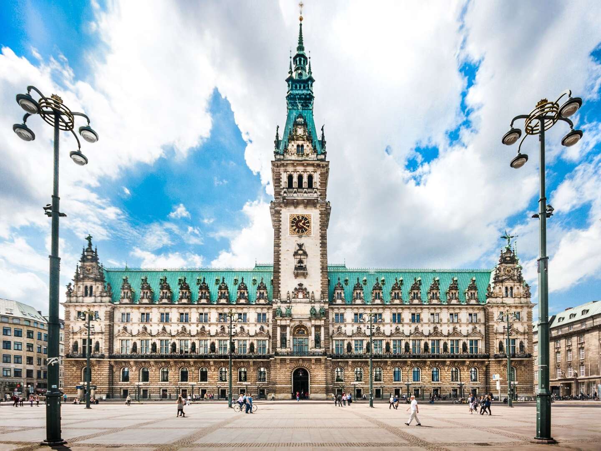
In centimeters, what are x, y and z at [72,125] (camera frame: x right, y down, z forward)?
(-1237, -542, 2827)

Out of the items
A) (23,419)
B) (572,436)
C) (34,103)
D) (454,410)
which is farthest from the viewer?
(454,410)

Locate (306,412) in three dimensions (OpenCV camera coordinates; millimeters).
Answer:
(634, 19600, 54562)

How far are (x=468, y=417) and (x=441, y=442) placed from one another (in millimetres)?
22164

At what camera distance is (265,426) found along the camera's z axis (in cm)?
3844

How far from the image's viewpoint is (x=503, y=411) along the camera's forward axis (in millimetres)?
57781

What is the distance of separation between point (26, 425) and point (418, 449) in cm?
2984

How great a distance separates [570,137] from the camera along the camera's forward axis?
86.8 feet

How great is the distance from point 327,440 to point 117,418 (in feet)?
87.0

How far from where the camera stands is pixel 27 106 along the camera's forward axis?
83.0ft

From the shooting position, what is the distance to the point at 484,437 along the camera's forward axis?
1226 inches

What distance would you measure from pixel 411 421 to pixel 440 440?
11.7 meters

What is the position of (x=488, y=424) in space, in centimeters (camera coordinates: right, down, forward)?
(1454, 1535, 4022)

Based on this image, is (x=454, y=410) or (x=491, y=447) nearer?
(x=491, y=447)

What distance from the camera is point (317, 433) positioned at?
109 ft

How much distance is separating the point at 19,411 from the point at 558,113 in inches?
2485

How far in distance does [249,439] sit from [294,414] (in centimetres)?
2332

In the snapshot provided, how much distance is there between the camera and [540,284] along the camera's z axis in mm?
28234

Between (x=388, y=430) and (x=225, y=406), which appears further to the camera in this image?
(x=225, y=406)

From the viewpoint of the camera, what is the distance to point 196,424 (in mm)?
40688

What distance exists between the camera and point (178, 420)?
44.7 meters

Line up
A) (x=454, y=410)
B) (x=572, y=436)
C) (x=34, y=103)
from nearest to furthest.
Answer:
1. (x=34, y=103)
2. (x=572, y=436)
3. (x=454, y=410)

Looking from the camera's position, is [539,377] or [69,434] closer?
[539,377]
